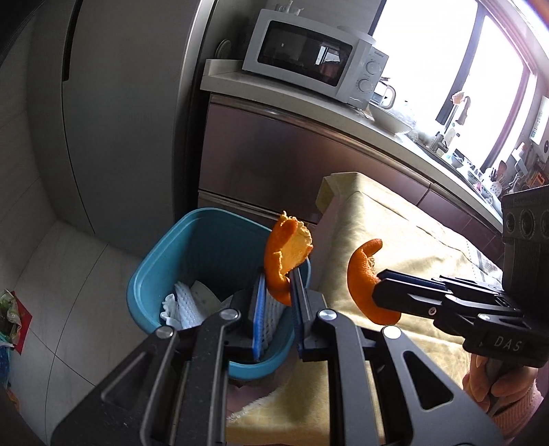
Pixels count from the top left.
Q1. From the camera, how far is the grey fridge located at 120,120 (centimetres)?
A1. 40.2

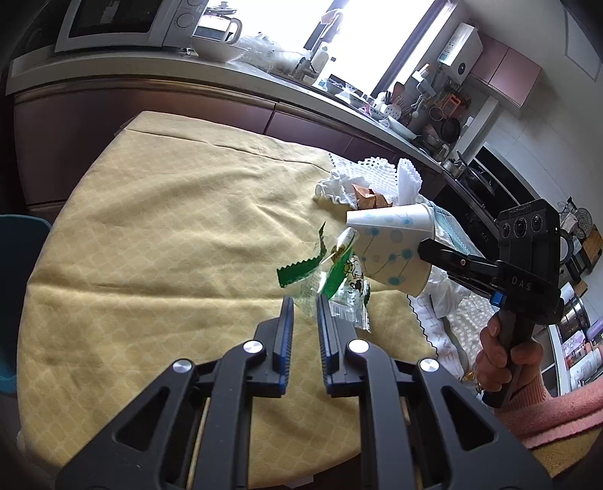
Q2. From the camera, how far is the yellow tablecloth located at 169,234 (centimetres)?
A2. 16.2

